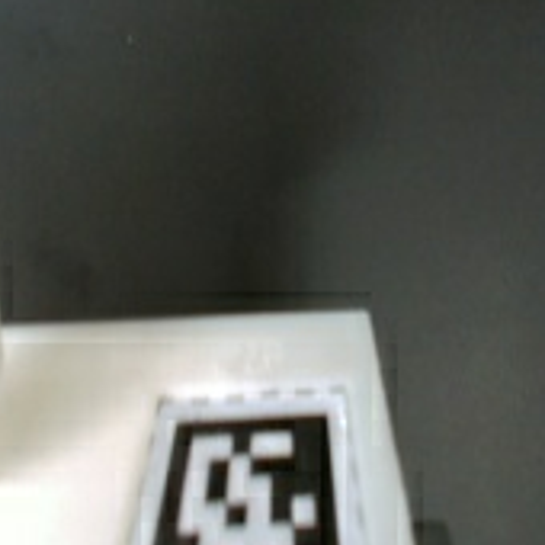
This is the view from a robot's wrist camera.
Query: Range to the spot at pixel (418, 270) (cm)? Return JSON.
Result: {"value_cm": 12.0}
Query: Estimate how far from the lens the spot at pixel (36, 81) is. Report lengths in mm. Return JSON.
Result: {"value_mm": 115}
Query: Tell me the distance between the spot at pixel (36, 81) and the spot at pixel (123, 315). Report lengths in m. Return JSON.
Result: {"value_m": 0.035}
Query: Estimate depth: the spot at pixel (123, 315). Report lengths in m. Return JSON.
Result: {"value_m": 0.126}
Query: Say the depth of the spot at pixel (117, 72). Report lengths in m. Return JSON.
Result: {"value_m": 0.113}
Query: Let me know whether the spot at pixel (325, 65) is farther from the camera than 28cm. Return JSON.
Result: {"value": false}
